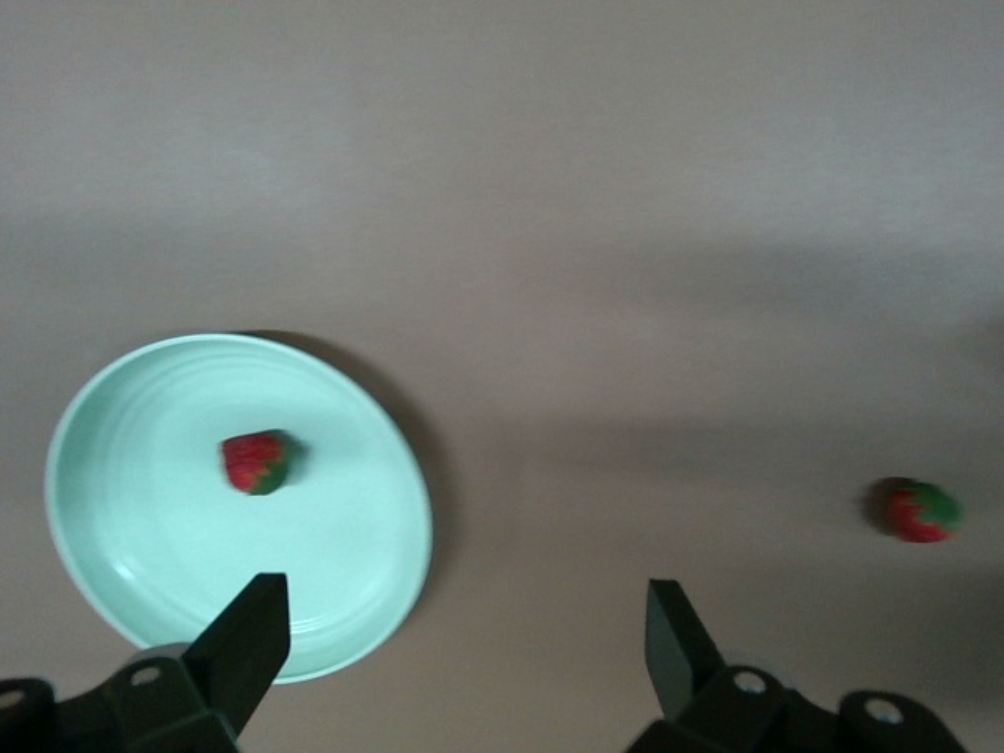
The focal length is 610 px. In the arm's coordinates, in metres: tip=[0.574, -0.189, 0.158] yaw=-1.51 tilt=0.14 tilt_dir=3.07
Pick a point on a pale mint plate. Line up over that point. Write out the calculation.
Pale mint plate: at (126, 549)
Where the gripper would land: (493, 431)
Gap right in the picture ≈ -0.207 m
Gap up in the picture ≈ -0.065 m
Picture right, in the arm's axes = (cos(yaw), sin(yaw)) = (cos(-1.51), sin(-1.51)) = (0.061, -0.998)
Picture up, in the arm's axes = (-sin(yaw), cos(yaw)) = (0.998, 0.061)
Move = gap right × picture right + gap up × picture up = -0.207 × (0.061, -0.998) + (-0.065) × (0.998, 0.061) = (-0.077, 0.203) m
Goal = tip + move = (0.574, -0.189) + (-0.077, 0.203) = (0.497, 0.014) m
Length of the move = √((-0.077)² + 0.203²) = 0.217 m
Lined up before the move (within 0.02 m)? 0.217 ≥ 0.02, so no
